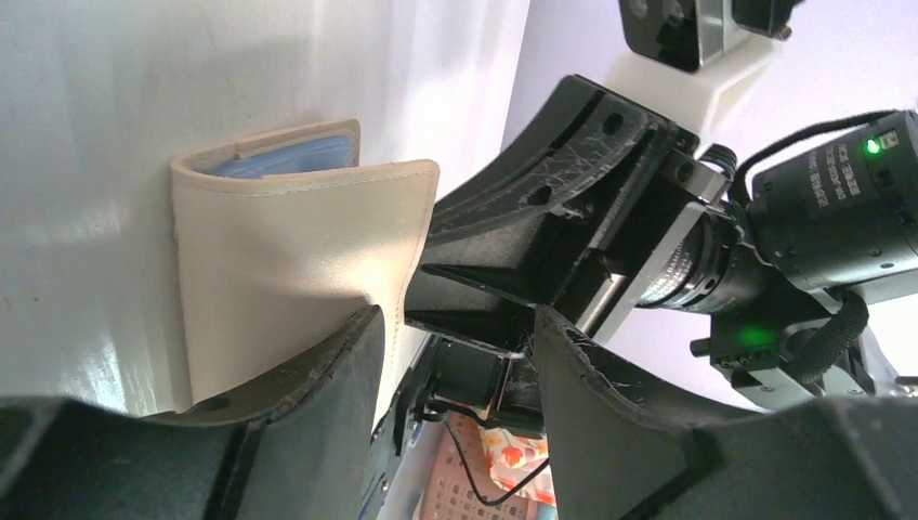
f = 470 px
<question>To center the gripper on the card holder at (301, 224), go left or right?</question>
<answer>To line up with the card holder at (301, 224), the gripper must shift left.</answer>
